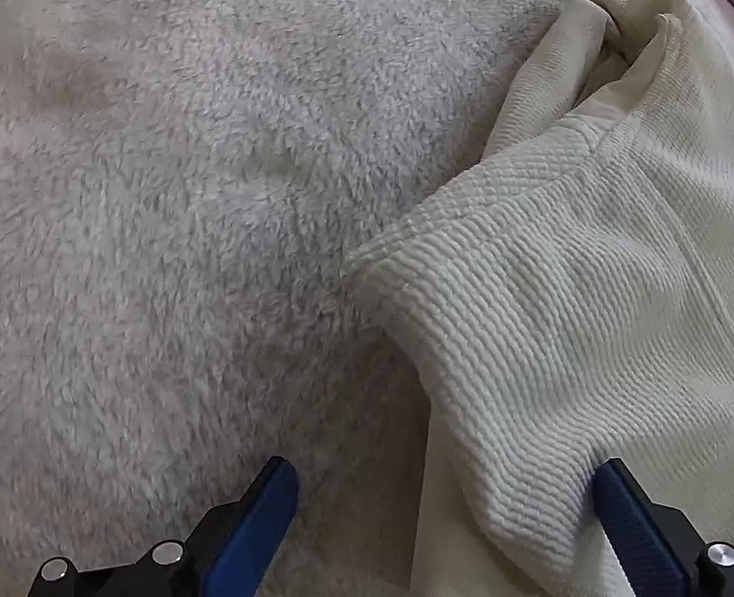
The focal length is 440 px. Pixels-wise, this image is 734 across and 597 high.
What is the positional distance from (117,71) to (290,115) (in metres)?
0.066

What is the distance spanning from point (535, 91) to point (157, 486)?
0.188 meters

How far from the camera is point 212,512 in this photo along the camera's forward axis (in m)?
0.088

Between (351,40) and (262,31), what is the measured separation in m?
0.035

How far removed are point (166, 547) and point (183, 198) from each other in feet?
0.315

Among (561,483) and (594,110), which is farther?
(594,110)

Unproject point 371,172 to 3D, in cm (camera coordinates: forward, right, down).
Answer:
(14.7, 0.1, -4.3)

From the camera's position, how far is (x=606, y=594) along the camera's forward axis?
0.291ft

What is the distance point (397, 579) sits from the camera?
0.125 m

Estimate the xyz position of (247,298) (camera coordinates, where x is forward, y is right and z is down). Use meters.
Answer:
(0.128, -0.036, -0.001)

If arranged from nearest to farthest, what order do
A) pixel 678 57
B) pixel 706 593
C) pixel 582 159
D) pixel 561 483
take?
pixel 706 593 → pixel 561 483 → pixel 582 159 → pixel 678 57

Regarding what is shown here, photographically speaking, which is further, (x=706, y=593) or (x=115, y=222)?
(x=115, y=222)

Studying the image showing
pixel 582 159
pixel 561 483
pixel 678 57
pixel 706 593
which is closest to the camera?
pixel 706 593

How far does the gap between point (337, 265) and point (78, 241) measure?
0.275 ft

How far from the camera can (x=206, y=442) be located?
11.7cm

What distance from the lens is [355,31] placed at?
15.4 centimetres

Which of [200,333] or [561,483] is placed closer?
[561,483]

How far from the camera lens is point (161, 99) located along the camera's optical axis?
12.2 centimetres

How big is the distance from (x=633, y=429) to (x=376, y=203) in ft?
0.352

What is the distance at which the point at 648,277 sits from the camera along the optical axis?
0.362 ft

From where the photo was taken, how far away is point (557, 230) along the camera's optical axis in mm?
106

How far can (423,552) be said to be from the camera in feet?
0.342

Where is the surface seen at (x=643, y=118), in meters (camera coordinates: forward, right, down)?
(0.128, 0.095, -0.069)
